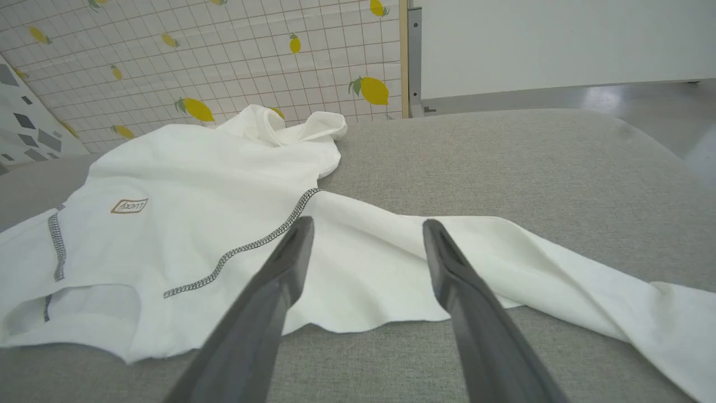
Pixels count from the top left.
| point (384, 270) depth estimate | 205 mm. |
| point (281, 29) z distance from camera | 725 mm. |
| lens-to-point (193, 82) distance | 845 mm. |
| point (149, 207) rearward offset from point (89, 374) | 116 mm. |
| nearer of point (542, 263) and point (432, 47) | Point (542, 263). |
